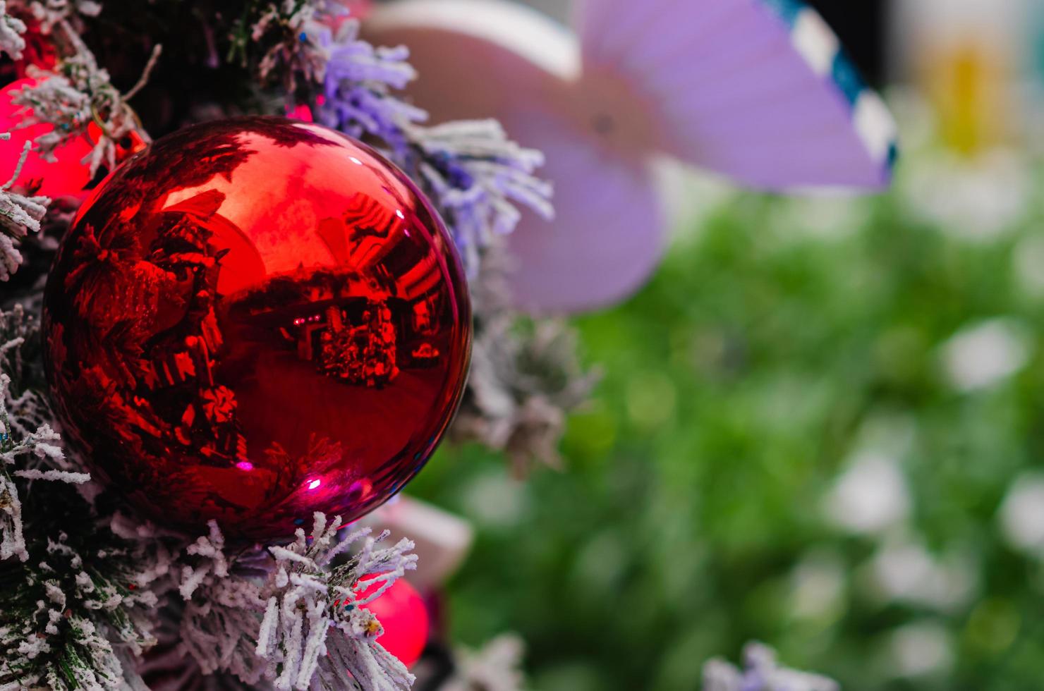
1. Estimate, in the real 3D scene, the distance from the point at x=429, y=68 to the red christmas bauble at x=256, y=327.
It's about 13.2 centimetres.
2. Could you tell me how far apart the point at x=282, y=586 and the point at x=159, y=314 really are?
5.6 centimetres
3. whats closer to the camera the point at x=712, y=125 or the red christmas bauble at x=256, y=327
The red christmas bauble at x=256, y=327 is nearer.
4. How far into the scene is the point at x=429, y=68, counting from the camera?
Depth: 39.0 centimetres.
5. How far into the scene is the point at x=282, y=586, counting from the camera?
28.0 centimetres or so.
